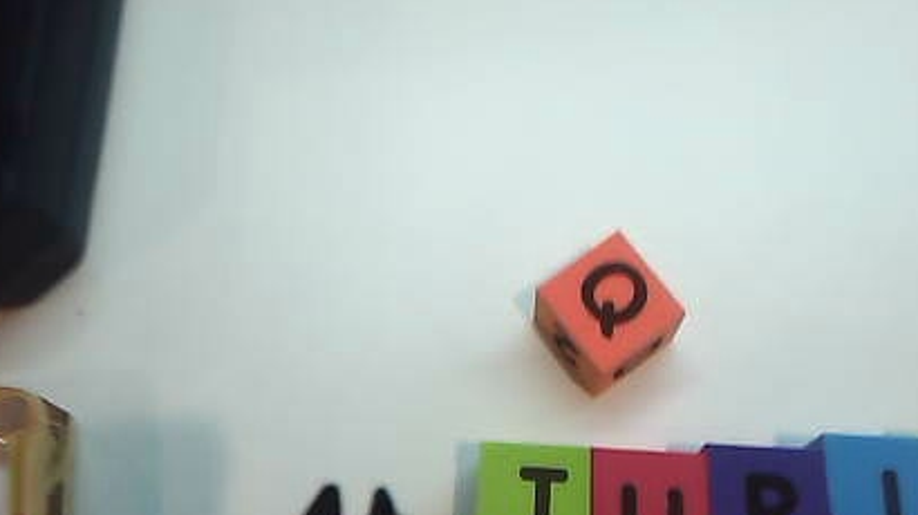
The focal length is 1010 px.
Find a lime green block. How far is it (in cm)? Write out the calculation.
Location: (534, 489)
Edges: (477, 506), (589, 509)
Apparent size = sqrt((589 - 477)^2 + (509 - 506)^2) = 112 px
True size ≈ 4.8 cm
Depth = focal length * true size / apparent size = 1010 * 4.8 / 112 = 43.3 cm
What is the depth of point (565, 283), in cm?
48.4
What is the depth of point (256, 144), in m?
0.582
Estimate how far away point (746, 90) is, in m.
0.576
